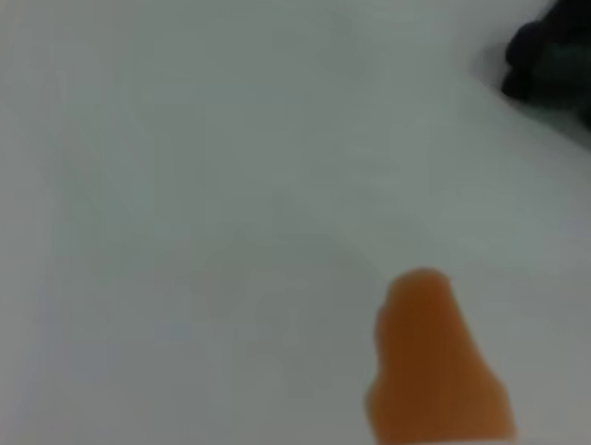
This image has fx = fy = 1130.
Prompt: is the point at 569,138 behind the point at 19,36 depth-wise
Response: yes

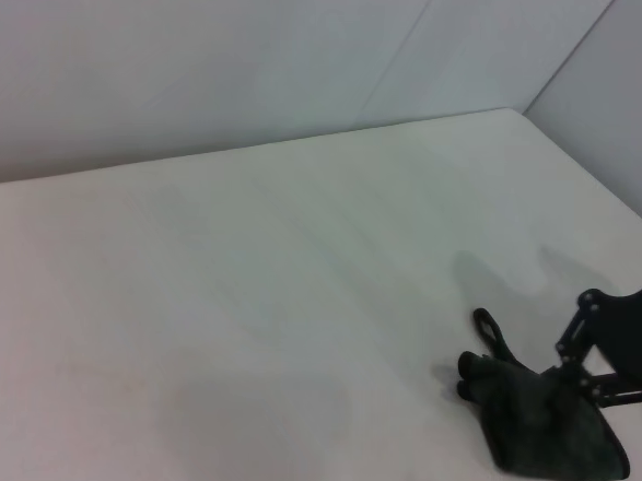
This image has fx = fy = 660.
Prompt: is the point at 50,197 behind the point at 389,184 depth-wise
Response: no

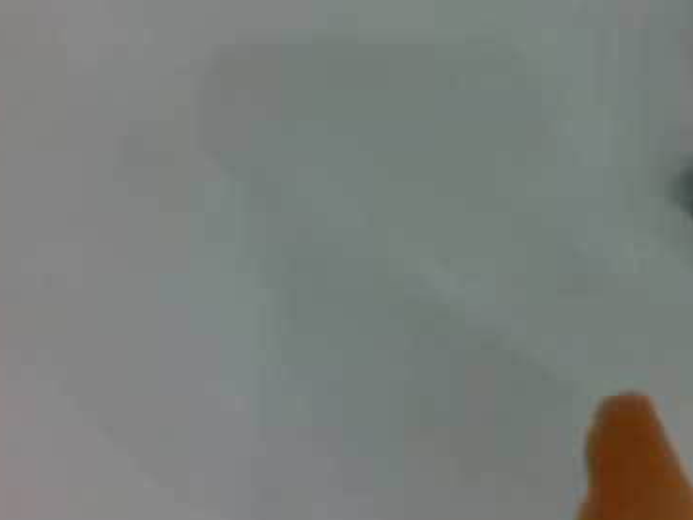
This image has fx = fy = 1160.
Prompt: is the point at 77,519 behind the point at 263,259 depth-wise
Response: no

